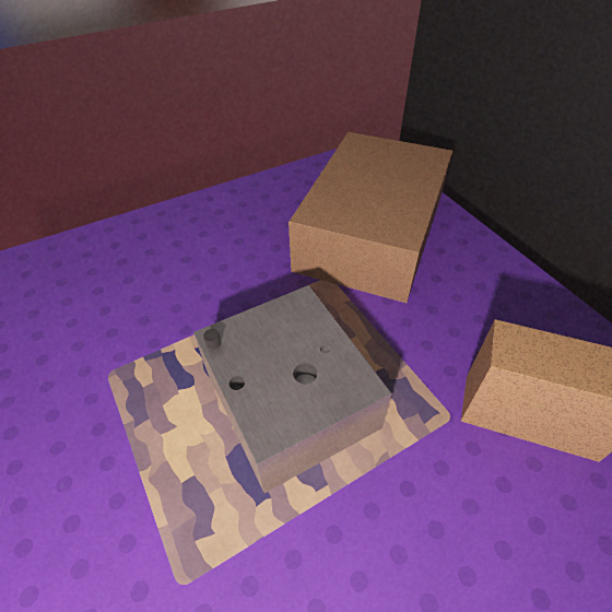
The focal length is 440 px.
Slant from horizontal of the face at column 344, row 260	90°
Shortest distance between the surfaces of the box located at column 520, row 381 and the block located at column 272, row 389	89 mm
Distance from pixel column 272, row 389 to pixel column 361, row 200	309 mm
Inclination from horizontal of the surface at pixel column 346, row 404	0°
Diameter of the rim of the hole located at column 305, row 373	25 mm
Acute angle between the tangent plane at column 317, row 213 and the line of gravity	90°
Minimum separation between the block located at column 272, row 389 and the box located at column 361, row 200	83 mm
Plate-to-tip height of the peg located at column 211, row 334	14 mm
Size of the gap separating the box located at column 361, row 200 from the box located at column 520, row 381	131 mm
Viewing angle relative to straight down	41°
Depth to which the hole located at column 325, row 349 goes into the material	6 mm
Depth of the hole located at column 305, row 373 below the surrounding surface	21 mm
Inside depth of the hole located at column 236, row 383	19 mm
